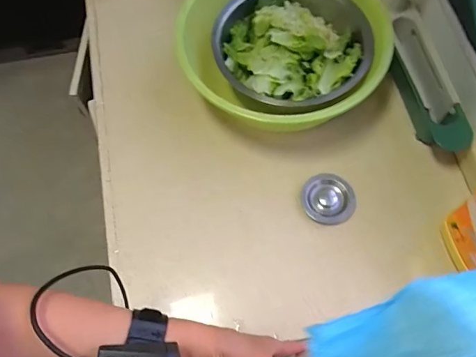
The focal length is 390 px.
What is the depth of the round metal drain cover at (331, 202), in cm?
63.5
